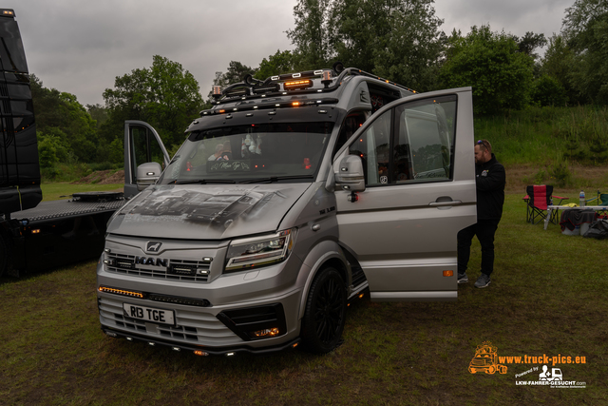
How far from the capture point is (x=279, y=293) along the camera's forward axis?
306cm

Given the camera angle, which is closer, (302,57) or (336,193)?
(336,193)

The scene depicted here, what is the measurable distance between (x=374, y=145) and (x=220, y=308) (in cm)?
224

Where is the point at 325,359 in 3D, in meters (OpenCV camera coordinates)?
(0.19, 1.39, 3.57)

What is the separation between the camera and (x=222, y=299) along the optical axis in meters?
2.93

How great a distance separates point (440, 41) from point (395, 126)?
29.2m

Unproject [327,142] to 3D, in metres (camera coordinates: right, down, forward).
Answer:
(0.23, -0.59, 3.91)

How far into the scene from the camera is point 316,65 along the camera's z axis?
3206cm

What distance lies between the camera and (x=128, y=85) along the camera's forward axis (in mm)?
51844

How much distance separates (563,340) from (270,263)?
9.71 ft

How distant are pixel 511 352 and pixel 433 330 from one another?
75 cm

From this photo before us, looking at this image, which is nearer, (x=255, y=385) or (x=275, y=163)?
(x=255, y=385)

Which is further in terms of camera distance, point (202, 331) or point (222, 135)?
point (222, 135)

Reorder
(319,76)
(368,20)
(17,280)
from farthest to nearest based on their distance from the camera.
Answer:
(368,20), (17,280), (319,76)

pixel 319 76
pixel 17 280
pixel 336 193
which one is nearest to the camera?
pixel 336 193

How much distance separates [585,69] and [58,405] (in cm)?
3623

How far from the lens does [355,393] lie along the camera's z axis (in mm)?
3102

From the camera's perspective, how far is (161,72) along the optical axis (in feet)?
162

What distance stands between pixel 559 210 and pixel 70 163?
51.3 metres

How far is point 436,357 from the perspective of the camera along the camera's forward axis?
361cm

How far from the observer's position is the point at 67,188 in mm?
32500

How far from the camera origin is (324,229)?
3.62 m

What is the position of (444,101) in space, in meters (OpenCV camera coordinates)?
(1.37, -0.99, 3.93)
